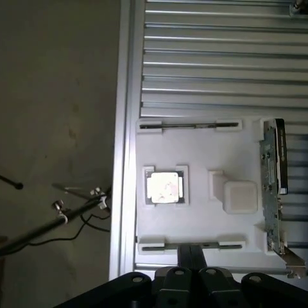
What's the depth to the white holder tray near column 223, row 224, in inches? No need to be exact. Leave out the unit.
14
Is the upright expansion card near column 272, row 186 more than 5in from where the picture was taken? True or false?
True
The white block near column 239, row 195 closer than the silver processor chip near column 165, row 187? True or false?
True
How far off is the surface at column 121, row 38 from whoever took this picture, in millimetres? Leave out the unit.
388
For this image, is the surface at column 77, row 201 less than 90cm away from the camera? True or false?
False
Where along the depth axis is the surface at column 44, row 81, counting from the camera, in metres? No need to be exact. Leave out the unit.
1.34
